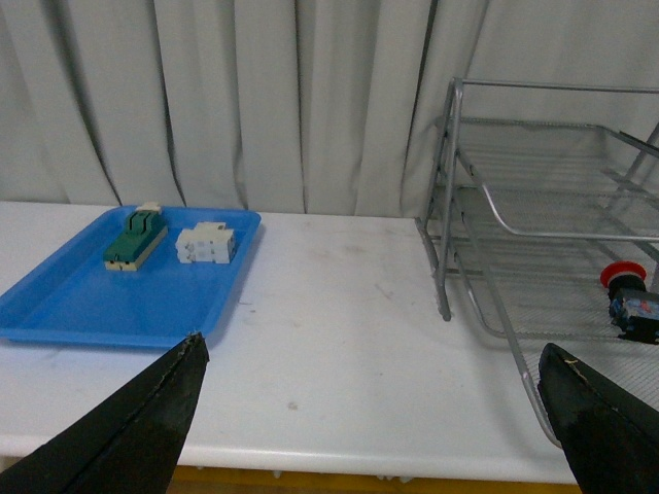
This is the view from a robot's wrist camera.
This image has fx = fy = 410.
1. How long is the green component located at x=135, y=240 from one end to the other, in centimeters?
11.3
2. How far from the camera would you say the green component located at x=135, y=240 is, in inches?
23.4
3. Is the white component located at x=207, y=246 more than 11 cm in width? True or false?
False
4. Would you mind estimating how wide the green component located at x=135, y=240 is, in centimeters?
5.3
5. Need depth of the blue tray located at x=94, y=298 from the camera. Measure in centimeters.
53.2
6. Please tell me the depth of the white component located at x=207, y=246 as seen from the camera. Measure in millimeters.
581
